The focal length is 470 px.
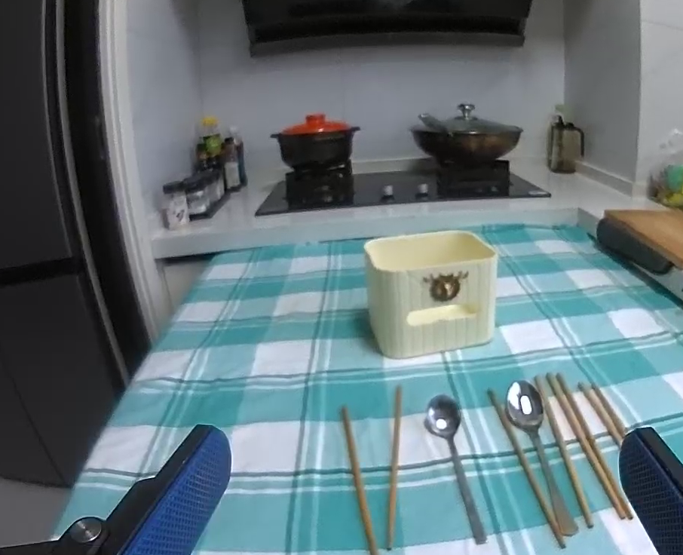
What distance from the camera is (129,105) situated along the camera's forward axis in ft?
2.963

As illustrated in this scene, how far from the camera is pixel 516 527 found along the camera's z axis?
322mm

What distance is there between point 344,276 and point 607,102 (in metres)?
0.962

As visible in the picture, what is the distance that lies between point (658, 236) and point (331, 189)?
81.3cm

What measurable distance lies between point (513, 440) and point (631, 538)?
16.0cm

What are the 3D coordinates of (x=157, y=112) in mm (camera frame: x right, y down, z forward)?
(-483, -418, 1079)

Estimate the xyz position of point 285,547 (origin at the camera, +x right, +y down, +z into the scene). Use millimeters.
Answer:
(-54, 218, 335)

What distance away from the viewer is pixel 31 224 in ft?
3.123

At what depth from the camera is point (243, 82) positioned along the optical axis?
1.429 meters

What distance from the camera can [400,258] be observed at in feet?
2.163

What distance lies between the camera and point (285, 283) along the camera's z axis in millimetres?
854

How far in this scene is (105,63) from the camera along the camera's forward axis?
81.7 cm

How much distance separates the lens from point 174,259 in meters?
1.055

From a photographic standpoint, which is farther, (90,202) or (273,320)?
(90,202)

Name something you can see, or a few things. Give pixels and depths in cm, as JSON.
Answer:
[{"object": "teal checked tablecloth", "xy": [291, 342], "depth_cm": 65.2}, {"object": "hob", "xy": [400, 191], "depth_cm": 120.6}, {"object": "cream utensil holder", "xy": [430, 293], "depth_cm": 55.5}, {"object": "red-lidded pot", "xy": [317, 142], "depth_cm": 117.8}, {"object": "wok", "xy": [466, 139], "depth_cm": 111.2}]

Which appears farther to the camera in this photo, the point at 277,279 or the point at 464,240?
the point at 277,279

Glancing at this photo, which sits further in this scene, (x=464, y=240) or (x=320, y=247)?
(x=320, y=247)

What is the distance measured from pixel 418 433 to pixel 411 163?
1.195 meters
